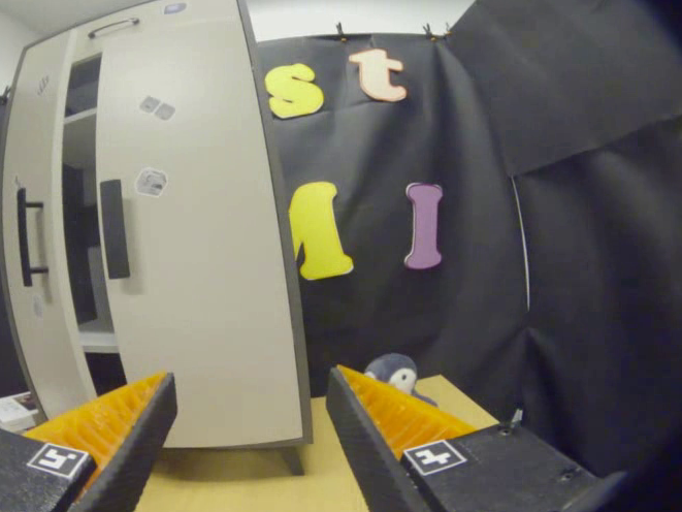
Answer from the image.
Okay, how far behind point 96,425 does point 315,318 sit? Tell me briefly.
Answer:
Just about 90.5 cm.
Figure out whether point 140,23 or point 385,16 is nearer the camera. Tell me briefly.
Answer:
Point 140,23.
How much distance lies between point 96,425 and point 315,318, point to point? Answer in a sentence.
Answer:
It's about 91.6 cm.
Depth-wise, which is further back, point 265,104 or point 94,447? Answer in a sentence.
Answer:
Point 265,104 is more distant.
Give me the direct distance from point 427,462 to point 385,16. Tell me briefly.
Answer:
~153.9 cm
